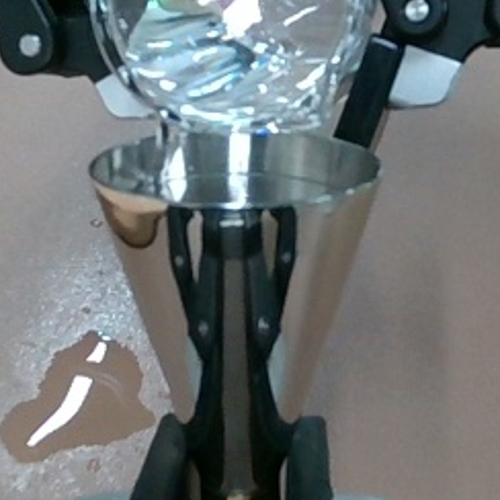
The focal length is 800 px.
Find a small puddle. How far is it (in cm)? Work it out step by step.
Pixel: (87, 404)
Opposite edges: (6, 416), (139, 375)
Apparent size = √((139 − 6)² + (416 − 375)²) = 139 px
Real size ≈ 4.2 cm
Depth = focal length × real size ÷ apparent size = 800 × 4.2 ÷ 139 = 24.2 cm
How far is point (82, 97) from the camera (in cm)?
38.6
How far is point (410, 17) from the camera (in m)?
0.162
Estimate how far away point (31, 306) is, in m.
0.266
